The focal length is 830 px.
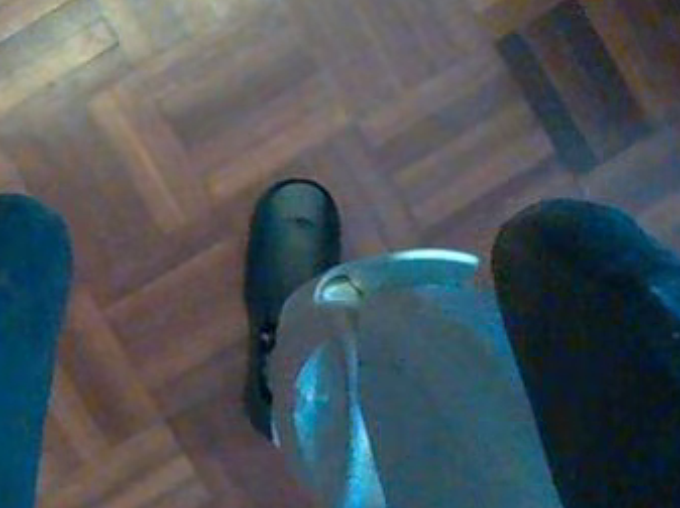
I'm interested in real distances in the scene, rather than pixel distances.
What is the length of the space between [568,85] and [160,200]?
33.9 cm

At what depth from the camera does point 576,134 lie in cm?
67.9

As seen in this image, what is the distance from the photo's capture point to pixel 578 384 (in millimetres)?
88

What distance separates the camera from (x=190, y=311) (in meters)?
0.651

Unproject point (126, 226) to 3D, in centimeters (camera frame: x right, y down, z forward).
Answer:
(-17.3, -2.1, 63.7)

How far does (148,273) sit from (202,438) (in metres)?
0.143

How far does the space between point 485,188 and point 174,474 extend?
34.4 centimetres

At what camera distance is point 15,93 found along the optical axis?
61.4cm

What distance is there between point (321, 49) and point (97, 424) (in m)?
0.354

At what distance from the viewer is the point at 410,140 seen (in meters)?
0.661

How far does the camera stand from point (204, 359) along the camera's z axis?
65.8 cm

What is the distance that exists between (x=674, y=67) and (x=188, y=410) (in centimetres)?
48.2

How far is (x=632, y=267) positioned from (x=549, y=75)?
617 millimetres

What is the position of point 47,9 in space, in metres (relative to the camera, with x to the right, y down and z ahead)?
(-0.233, -0.195, 0.609)

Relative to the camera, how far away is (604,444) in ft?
0.271

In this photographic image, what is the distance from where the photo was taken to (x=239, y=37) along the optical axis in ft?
2.067

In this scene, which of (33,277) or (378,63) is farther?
(378,63)

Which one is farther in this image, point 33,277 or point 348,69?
point 348,69

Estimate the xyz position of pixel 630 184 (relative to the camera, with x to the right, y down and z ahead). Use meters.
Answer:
(0.232, -0.057, 0.691)

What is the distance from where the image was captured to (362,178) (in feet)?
2.159

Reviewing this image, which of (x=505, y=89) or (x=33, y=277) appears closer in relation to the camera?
(x=33, y=277)
